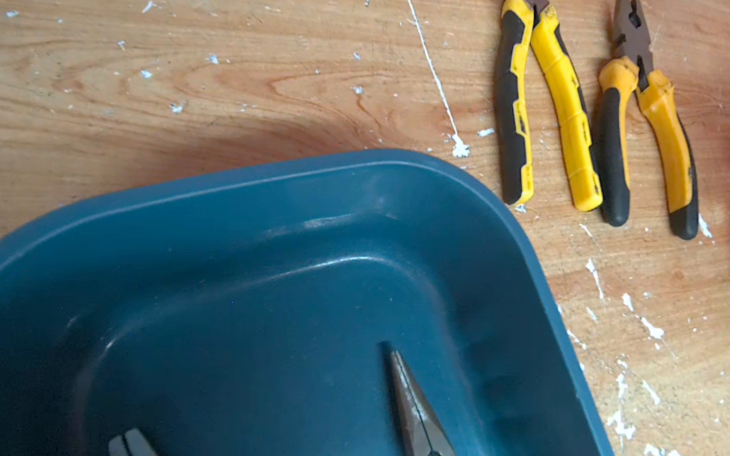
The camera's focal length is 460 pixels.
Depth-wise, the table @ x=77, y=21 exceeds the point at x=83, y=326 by 4.6 cm.
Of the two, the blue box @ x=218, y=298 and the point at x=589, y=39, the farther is the point at x=589, y=39.
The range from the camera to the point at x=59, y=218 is 12.7 cm.
